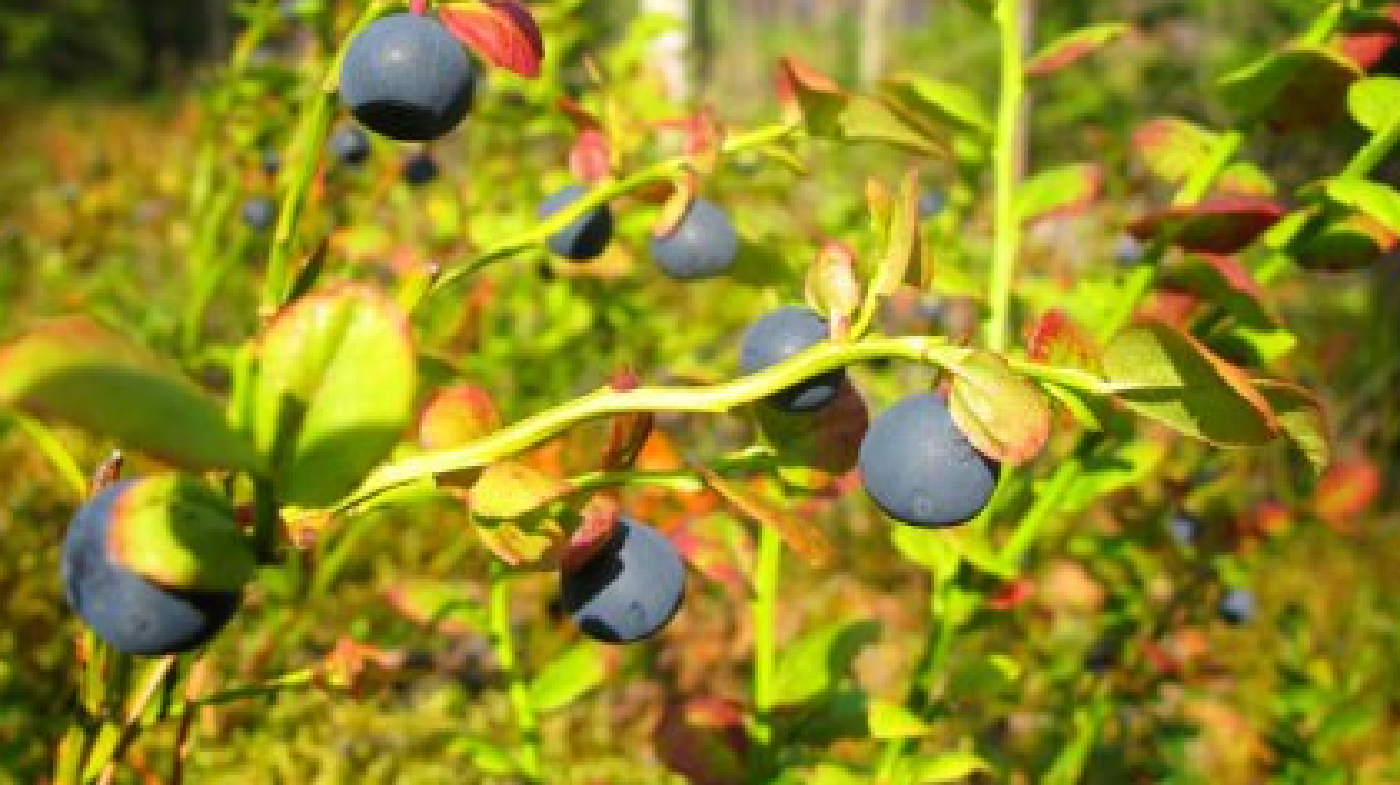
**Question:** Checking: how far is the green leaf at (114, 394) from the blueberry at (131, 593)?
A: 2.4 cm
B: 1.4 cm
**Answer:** B

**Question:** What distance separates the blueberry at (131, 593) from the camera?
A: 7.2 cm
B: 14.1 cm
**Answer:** A

